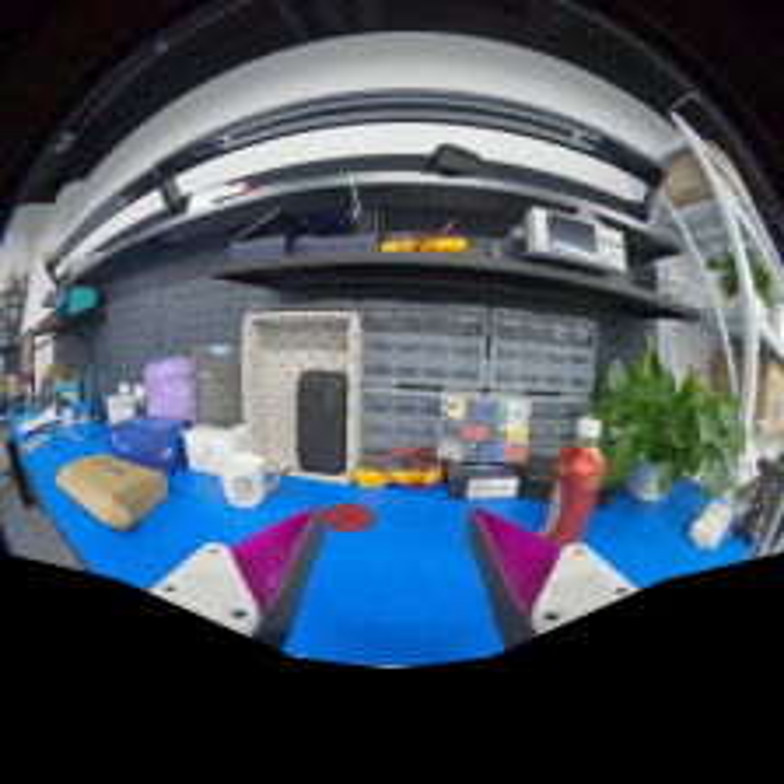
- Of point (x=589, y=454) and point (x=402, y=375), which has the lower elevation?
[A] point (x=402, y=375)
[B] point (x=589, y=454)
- B
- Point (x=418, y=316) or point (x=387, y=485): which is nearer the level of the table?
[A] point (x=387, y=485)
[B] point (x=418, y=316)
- A
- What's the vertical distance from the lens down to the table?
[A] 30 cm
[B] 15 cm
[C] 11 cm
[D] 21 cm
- A
